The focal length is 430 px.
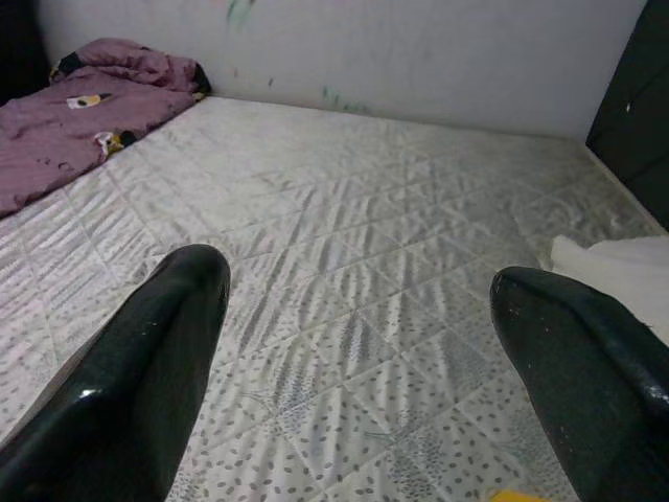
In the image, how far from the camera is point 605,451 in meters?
0.065

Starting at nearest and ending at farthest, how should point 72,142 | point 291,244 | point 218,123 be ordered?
point 291,244 < point 72,142 < point 218,123

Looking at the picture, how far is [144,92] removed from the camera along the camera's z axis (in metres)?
1.325

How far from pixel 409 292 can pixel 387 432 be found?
0.260m

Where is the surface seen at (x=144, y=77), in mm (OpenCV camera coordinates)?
(-627, -563, 1382)

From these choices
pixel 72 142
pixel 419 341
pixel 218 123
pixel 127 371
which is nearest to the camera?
pixel 127 371

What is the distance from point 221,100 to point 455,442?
1306 mm

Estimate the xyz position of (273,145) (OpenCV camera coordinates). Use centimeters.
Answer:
(-17.2, -28.4, 116.1)

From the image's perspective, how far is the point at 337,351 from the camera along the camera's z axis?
23.10 inches

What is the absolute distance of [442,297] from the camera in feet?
2.300

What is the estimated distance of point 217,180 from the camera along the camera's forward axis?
3.195 feet

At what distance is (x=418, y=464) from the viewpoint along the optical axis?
466 millimetres

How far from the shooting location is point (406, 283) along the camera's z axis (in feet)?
2.364

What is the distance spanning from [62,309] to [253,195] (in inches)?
17.04

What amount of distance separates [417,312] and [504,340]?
581mm

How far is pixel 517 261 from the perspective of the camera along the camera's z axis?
2.629ft

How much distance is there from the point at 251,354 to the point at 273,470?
16.3 centimetres

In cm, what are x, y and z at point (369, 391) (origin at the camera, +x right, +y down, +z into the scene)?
(4.3, 18.1, 53.9)

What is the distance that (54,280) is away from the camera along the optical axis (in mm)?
669

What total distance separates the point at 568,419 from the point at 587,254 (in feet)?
2.359

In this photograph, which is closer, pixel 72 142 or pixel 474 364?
pixel 474 364

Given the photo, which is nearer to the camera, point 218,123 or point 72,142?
point 72,142
